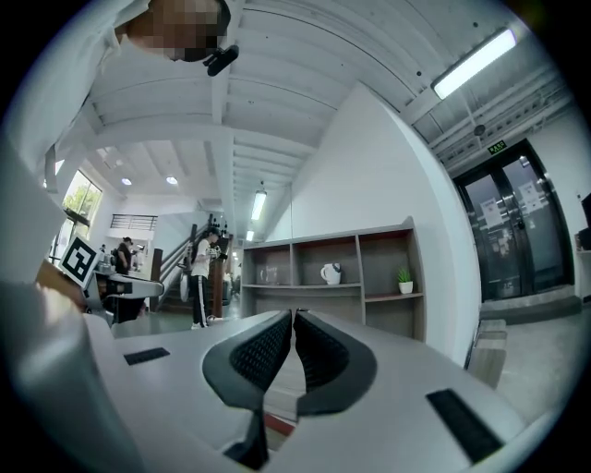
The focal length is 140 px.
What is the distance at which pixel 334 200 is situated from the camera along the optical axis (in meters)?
1.30

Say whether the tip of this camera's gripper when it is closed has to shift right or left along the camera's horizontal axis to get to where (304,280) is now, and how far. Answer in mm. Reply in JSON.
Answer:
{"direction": "right", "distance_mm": 55}

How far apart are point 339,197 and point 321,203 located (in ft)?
1.02

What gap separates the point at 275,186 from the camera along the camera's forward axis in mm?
2744

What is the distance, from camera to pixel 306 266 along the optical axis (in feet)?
2.52

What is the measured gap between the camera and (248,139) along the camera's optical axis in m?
1.65

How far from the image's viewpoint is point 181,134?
1.13 m

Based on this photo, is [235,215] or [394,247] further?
[235,215]

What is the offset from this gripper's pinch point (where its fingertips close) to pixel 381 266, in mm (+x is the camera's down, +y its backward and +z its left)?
(78, -516, -434)

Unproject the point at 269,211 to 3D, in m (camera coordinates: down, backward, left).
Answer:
(-0.798, -3.757, 0.725)

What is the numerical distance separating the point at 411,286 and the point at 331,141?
1585 mm

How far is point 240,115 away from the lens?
1.29 m

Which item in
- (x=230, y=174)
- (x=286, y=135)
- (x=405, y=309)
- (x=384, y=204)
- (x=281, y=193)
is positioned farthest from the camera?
(x=281, y=193)

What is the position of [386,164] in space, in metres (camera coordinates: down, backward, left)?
(-0.491, -0.754, -0.593)

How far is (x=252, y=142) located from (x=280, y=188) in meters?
1.19

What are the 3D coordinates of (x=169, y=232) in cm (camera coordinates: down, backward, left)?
(-19.2, -274.2, 309.1)

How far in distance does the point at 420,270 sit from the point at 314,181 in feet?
5.15

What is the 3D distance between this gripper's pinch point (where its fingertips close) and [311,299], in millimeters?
660

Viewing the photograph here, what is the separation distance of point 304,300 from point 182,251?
4.37 metres

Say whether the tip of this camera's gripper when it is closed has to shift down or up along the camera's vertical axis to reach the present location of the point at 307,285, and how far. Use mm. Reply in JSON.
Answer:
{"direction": "down", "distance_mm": 191}

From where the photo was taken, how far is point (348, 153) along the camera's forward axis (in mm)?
1107

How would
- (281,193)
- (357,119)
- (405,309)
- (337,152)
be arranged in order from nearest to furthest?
(405,309), (357,119), (337,152), (281,193)

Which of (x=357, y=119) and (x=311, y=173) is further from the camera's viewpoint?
(x=311, y=173)

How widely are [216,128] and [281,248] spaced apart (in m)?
1.58

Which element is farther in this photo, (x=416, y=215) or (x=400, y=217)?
(x=400, y=217)

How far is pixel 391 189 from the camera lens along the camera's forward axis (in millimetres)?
733

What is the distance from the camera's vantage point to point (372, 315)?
0.58 meters
